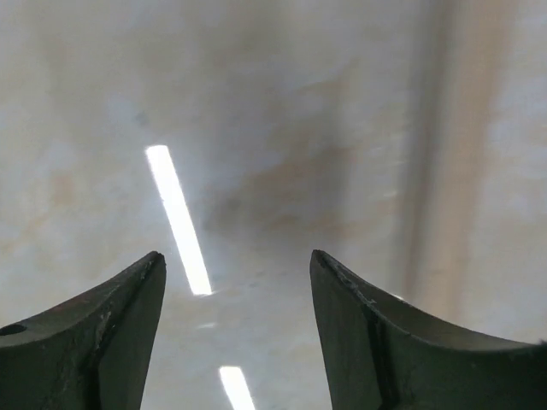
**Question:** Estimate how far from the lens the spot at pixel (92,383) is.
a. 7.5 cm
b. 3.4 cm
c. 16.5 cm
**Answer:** a. 7.5 cm

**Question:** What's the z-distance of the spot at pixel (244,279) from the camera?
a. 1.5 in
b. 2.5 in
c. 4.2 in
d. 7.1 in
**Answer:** d. 7.1 in

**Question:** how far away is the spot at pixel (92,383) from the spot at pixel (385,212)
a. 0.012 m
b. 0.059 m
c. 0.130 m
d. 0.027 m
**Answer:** c. 0.130 m

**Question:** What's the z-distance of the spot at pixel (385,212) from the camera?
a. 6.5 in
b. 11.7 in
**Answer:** a. 6.5 in

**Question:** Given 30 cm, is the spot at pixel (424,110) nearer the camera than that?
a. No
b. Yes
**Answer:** b. Yes

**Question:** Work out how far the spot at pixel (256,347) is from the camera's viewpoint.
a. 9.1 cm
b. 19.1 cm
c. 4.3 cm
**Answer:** b. 19.1 cm

